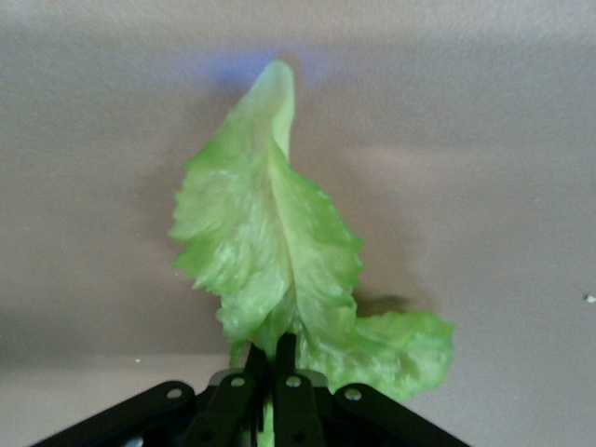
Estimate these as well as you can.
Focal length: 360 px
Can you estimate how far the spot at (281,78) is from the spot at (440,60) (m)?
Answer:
0.049 m
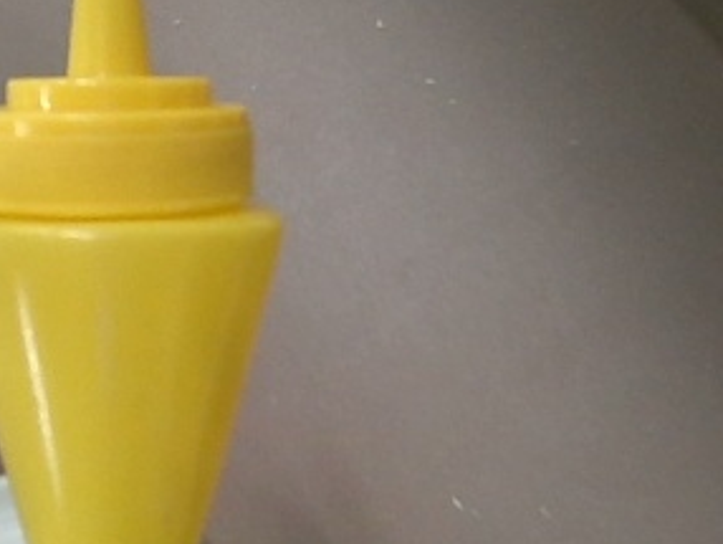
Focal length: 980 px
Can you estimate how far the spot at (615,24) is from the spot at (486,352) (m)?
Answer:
0.148 m
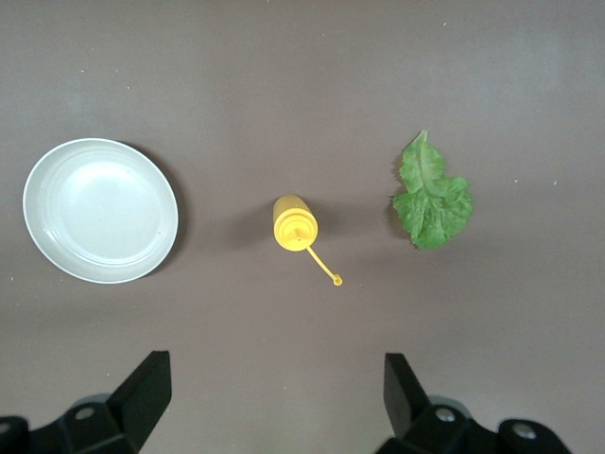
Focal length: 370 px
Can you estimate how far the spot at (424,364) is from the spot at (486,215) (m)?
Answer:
0.265 m
